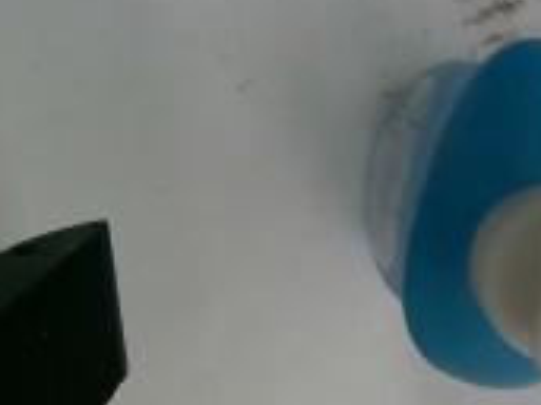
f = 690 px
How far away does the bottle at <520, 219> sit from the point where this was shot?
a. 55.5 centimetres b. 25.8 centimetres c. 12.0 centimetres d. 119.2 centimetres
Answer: c
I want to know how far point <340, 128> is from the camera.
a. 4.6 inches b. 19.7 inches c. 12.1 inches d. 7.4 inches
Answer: c
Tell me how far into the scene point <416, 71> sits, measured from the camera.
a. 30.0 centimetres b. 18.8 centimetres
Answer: a
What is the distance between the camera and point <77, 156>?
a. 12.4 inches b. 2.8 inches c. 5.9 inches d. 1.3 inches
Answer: a
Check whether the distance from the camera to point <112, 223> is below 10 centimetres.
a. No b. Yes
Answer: a
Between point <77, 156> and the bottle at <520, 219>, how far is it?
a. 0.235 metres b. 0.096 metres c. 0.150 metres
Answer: a
